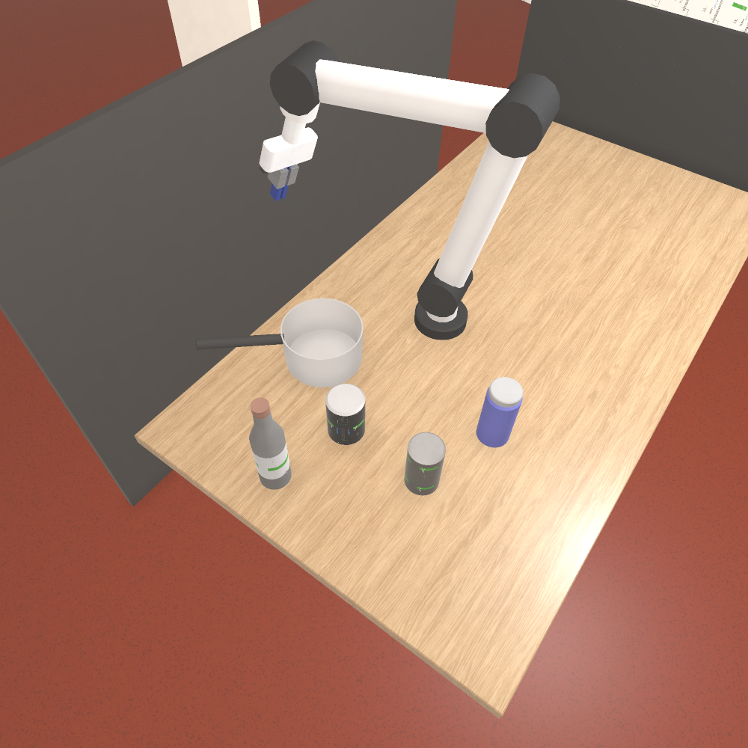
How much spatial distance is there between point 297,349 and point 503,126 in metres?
0.63

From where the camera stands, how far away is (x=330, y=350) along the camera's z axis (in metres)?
1.35

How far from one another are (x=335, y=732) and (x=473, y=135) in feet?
8.63

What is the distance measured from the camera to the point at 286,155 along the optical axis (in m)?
1.22

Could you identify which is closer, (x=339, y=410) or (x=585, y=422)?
(x=339, y=410)

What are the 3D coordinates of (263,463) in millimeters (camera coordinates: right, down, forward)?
(-191, 155, 1067)

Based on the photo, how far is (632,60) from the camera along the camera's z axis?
169.5cm

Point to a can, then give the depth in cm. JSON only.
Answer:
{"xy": [424, 463], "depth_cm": 104.6}

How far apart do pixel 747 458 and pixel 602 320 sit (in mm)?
904

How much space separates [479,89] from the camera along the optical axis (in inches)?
38.19

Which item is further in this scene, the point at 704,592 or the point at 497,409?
the point at 704,592

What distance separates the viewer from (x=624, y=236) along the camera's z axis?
63.24 inches

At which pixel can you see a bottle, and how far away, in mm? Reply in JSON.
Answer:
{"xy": [268, 446], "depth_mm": 1030}

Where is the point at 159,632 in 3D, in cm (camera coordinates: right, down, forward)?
(-55.0, 66.3, 158.0)

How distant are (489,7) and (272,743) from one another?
4.20 metres

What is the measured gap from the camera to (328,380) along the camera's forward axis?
127.2 centimetres

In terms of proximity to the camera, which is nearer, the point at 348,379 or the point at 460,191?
the point at 348,379

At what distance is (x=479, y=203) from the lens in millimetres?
1091

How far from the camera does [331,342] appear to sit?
4.466 feet
